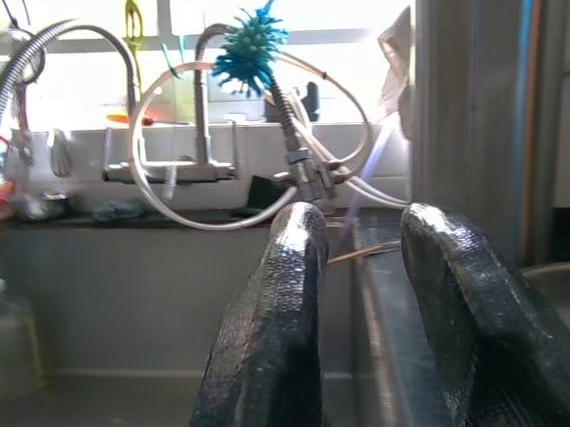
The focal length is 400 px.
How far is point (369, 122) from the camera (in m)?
0.450
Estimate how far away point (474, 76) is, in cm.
30.0
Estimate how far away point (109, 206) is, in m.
0.568
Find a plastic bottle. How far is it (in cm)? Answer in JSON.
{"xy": [21, 370], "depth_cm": 54.2}
